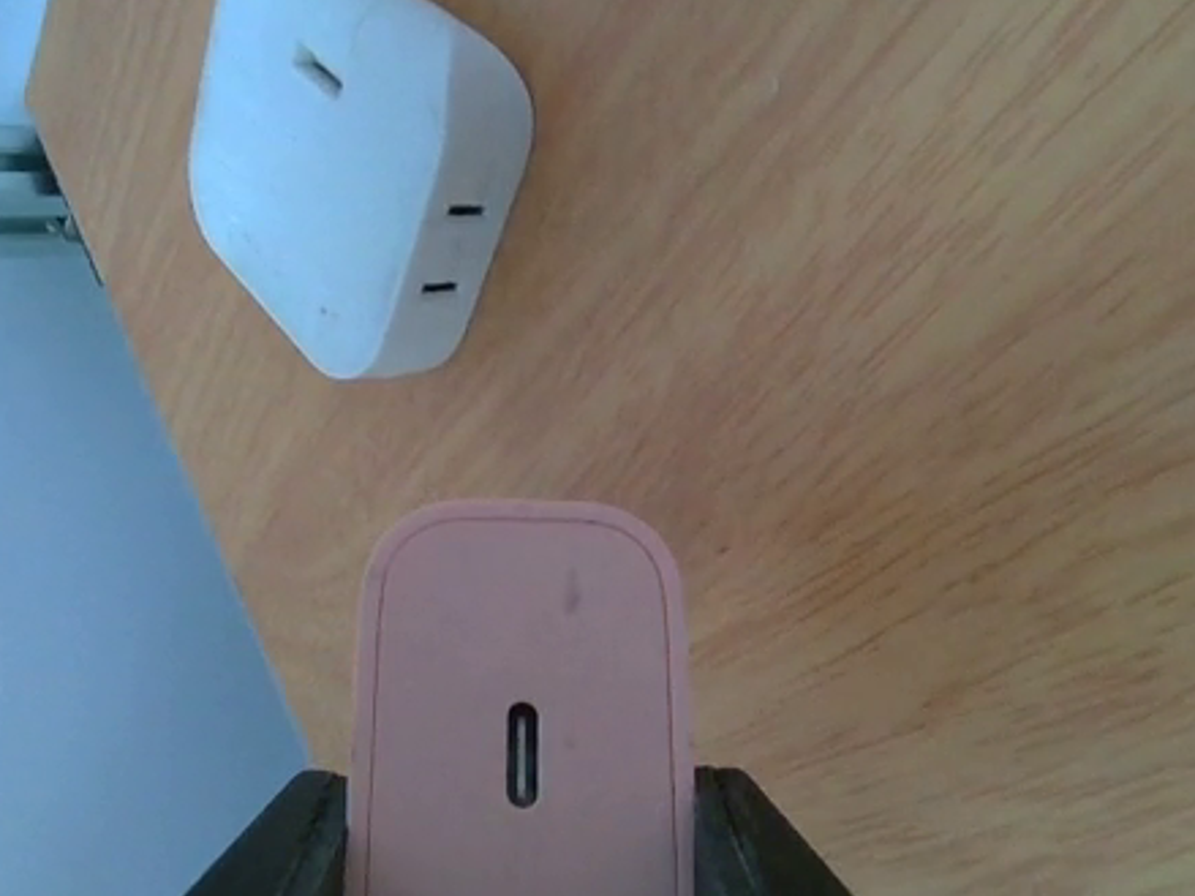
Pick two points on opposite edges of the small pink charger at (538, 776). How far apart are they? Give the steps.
Actual span: about 2.7 cm
Edges: (352, 776), (692, 776)
Span in the image = 692 - 352 = 340 px
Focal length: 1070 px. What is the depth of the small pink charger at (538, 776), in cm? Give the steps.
Depth = focal length * actual span / span in the image = 1070 * 2.7 / 340 = 8.5 cm
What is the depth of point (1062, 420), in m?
0.104
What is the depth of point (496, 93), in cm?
14.5
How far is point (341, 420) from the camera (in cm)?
19.8
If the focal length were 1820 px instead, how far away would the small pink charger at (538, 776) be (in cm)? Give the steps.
Depth = focal length * actual span / span in the image = 1820 * 2.7 / 340 = 14.5 cm
